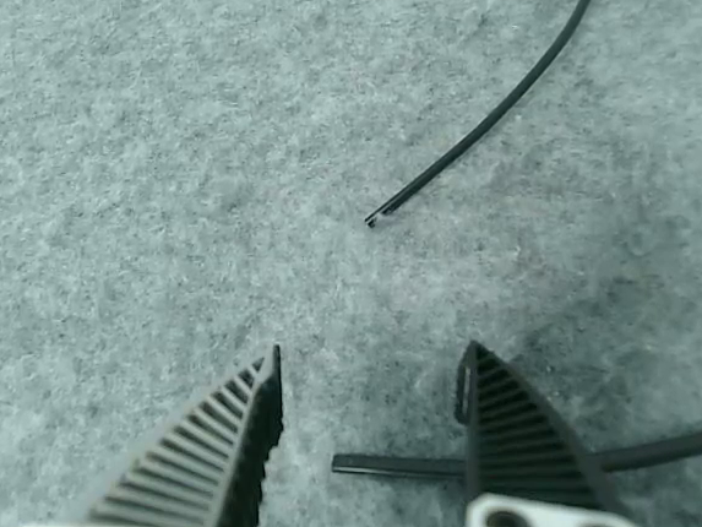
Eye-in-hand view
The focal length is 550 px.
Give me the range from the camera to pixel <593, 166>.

185 mm.

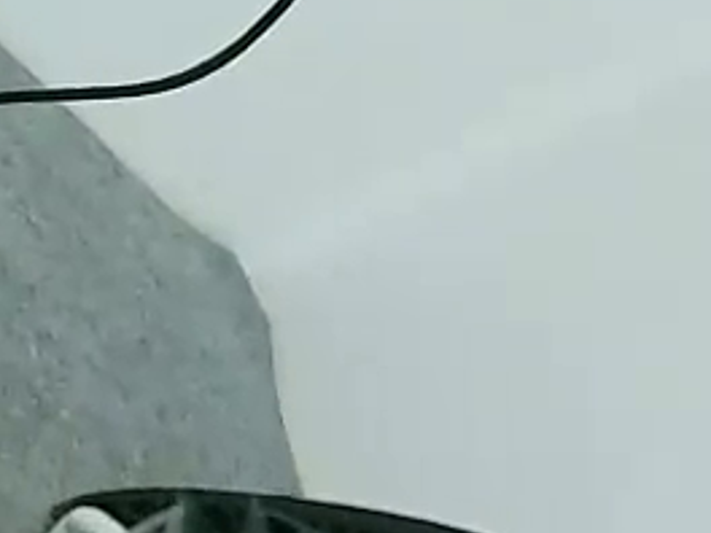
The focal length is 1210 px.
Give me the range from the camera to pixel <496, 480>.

722 mm.

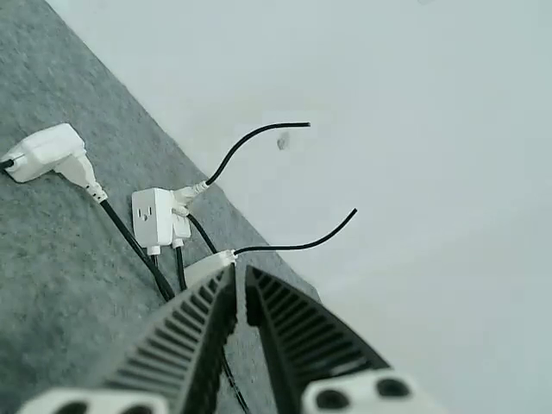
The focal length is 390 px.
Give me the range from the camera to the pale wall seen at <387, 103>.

521 mm.

